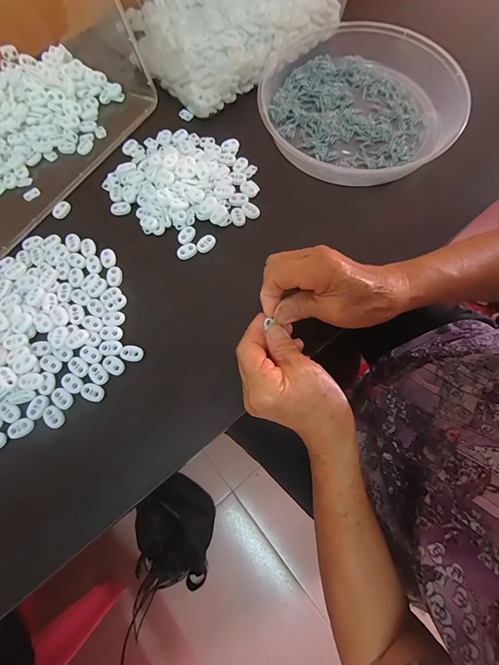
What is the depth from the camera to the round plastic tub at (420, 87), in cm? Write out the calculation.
Edges: (257, 104), (471, 104)
Real span parallel to the image plane ≈ 26.2 cm
Apparent span = 471 − 257 = 214 px
Focal length ≈ 310 px
Distance = focal length × real span ÷ apparent span = 310 × 26.2 ÷ 214 = 38.0 cm
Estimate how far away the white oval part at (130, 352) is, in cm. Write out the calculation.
Edges: (119, 354), (144, 354)
Real span parallel to the image plane ≈ 2.5 cm
Apparent span = 144 − 119 = 25 px
Distance = focal length × real span ÷ apparent span = 310 × 2.5 ÷ 25 = 31.0 cm
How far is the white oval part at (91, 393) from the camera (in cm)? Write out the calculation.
Edges: (80, 393), (104, 393)
Real span parallel to the image plane ≈ 2.3 cm
Apparent span = 104 − 80 = 24 px
Distance = focal length × real span ÷ apparent span = 310 × 2.3 ÷ 24 = 29.7 cm
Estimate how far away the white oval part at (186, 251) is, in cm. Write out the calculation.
Edges: (176, 255), (197, 248)
Real span parallel to the image plane ≈ 2.4 cm
Apparent span = √((197 − 176)² + (255 − 248)²) = 22 px
Distance = focal length × real span ÷ apparent span = 310 × 2.4 ÷ 22 = 33.8 cm
